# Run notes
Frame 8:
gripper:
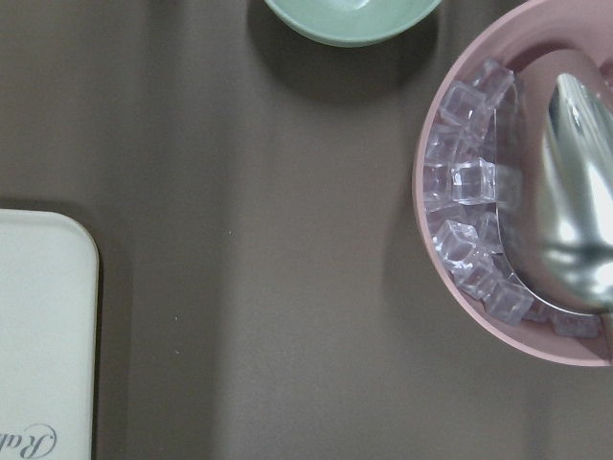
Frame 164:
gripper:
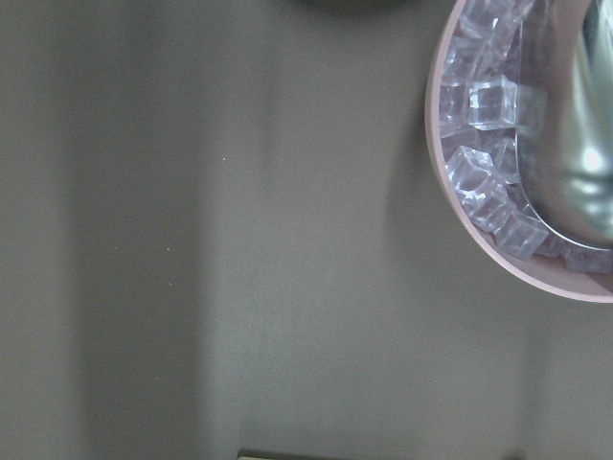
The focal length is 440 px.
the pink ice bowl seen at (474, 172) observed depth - 23 cm.
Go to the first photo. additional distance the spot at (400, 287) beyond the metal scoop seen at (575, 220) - 10 cm.
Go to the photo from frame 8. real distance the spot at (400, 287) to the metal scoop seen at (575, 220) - 13 cm.
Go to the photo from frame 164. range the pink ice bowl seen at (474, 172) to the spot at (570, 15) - 9 cm.
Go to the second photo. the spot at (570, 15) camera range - 22 cm.
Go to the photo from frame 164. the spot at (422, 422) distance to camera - 34 cm.
